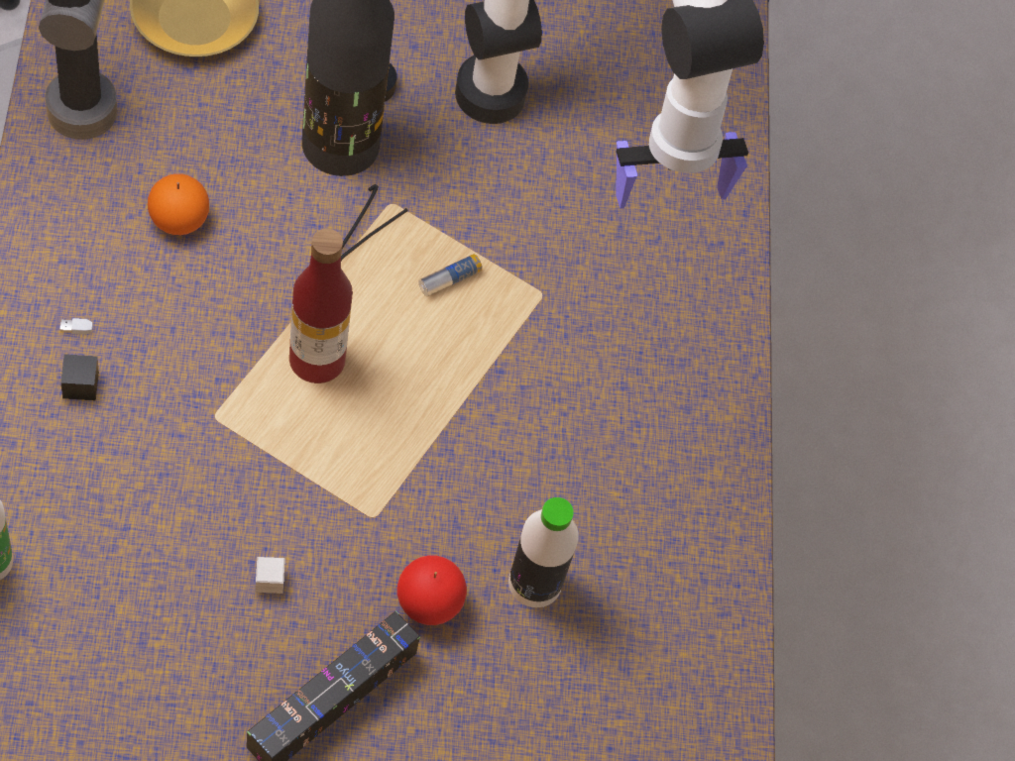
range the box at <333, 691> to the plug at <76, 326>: 0.50 m.
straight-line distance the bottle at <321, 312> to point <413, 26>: 0.52 m.
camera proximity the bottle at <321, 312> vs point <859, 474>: The bottle at <321, 312>.
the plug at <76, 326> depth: 2.28 m.
